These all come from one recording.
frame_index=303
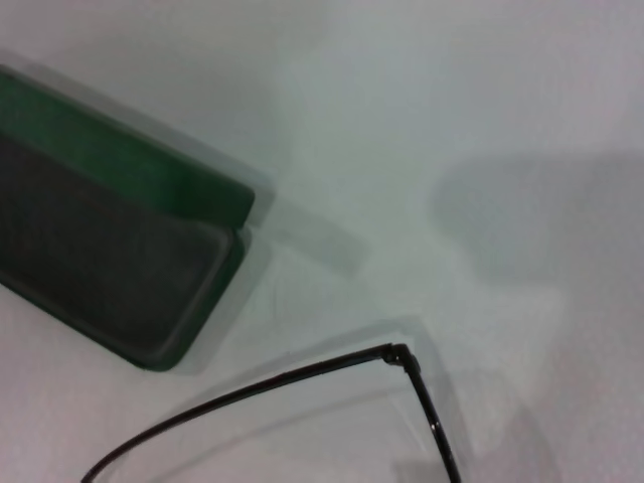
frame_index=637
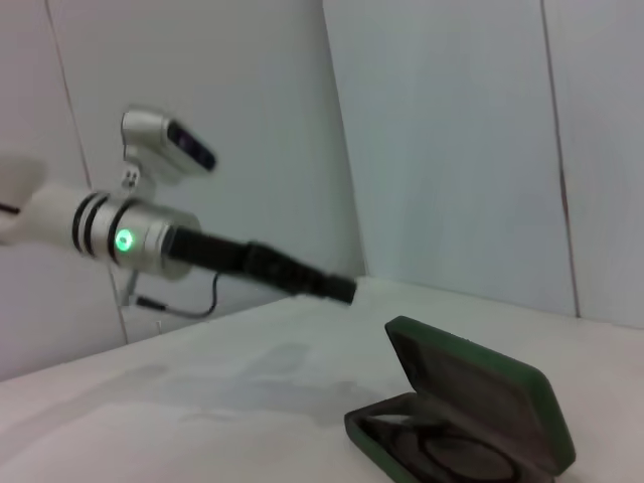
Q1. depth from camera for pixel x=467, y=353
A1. 370 mm

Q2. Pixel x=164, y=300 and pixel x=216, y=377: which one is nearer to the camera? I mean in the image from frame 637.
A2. pixel x=216, y=377

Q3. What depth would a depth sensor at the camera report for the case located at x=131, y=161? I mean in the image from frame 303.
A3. 193 mm

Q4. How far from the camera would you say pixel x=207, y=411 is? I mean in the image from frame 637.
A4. 551 mm

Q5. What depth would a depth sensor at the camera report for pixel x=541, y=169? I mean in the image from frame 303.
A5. 268 mm

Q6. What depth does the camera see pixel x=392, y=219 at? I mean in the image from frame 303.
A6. 268 mm

